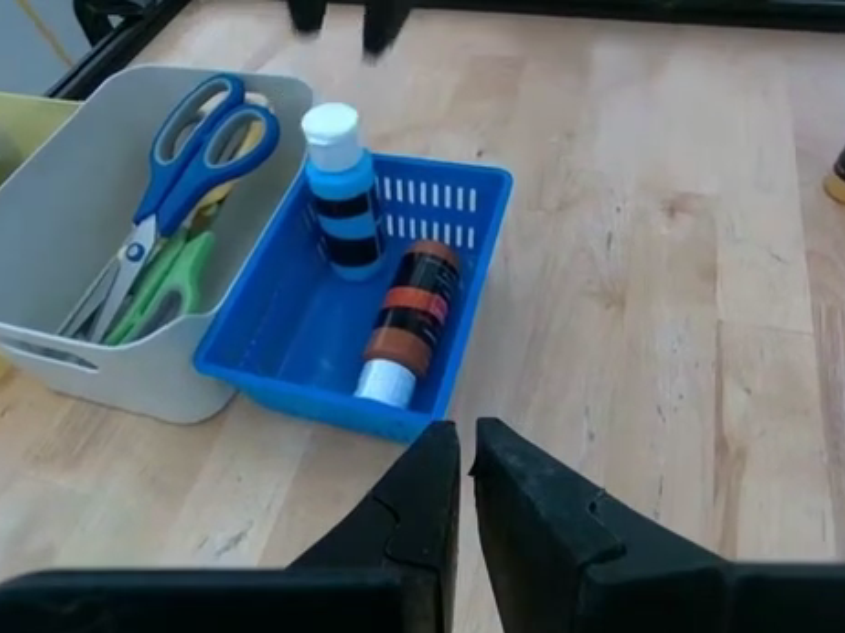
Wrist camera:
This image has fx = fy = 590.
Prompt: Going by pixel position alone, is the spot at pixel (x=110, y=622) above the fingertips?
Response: no

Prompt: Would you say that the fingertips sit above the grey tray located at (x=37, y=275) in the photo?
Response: no

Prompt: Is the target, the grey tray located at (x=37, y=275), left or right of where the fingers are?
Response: left

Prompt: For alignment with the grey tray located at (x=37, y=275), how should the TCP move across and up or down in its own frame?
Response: 21.4 centimeters left, 2.4 centimeters down

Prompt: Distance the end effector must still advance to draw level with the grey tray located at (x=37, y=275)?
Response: about 21.8 centimeters

